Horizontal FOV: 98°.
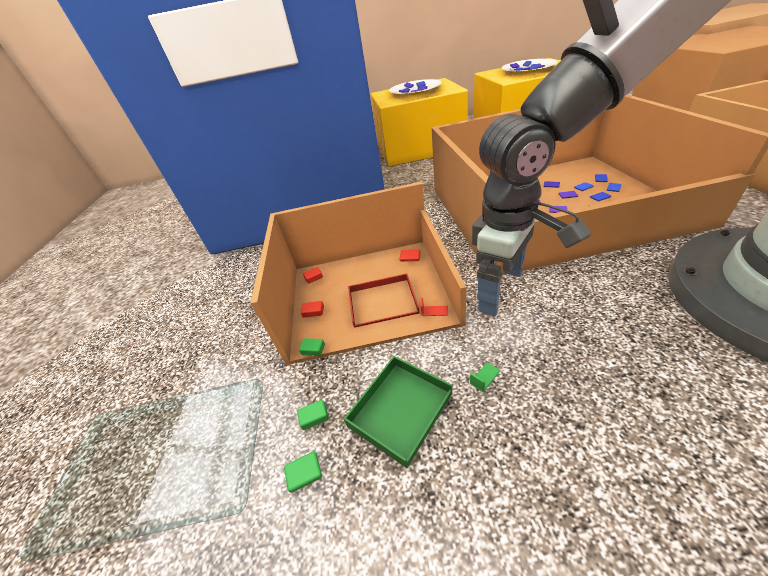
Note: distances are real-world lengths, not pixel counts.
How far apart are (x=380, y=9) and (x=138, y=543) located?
89.94 inches

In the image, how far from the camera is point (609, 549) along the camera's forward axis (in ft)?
1.617

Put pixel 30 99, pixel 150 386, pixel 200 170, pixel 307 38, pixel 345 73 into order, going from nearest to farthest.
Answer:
1. pixel 150 386
2. pixel 307 38
3. pixel 345 73
4. pixel 200 170
5. pixel 30 99

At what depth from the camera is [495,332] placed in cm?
82.2

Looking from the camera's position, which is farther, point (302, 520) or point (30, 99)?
point (30, 99)

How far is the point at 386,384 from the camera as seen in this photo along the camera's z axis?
752 millimetres

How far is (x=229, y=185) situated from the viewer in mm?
1144

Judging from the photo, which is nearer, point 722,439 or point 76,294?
point 722,439

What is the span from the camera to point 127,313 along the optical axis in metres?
1.106

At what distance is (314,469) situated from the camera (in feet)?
2.053

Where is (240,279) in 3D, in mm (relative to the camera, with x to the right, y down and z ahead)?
(-498, -30, 1156)

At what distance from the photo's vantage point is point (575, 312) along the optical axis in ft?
2.728

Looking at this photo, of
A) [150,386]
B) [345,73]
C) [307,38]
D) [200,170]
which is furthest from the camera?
[200,170]

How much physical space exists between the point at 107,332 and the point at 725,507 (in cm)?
150.5

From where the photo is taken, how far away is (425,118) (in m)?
1.585

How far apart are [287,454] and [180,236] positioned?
1208 mm

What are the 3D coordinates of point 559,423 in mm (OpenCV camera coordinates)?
(336, 260, 638)

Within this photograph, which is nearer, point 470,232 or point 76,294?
point 470,232

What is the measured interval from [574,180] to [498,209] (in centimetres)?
110.0

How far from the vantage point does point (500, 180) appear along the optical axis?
41.4 centimetres

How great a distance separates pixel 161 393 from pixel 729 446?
1178 mm

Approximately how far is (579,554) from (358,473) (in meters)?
0.365

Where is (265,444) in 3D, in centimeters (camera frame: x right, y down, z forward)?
(-24.7, 32.6, 69.4)
